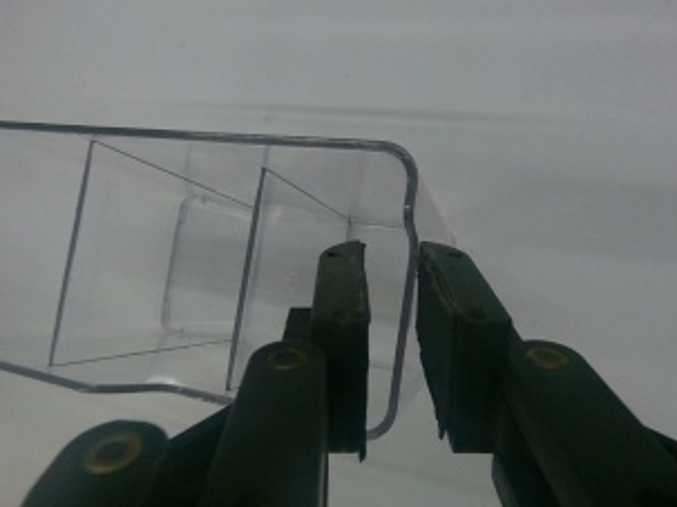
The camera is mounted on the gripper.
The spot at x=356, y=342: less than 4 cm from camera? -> no
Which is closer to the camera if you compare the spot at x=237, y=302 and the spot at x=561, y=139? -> spot at x=561, y=139
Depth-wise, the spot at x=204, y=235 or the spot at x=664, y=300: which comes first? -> spot at x=664, y=300
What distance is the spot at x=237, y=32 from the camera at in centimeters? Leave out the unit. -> 23.3
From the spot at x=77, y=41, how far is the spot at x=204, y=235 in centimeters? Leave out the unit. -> 13.9
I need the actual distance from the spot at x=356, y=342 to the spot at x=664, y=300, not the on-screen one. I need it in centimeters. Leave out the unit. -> 14.3
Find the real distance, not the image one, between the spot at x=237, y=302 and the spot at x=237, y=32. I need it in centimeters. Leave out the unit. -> 12.9
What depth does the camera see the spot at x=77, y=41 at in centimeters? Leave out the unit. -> 26.6
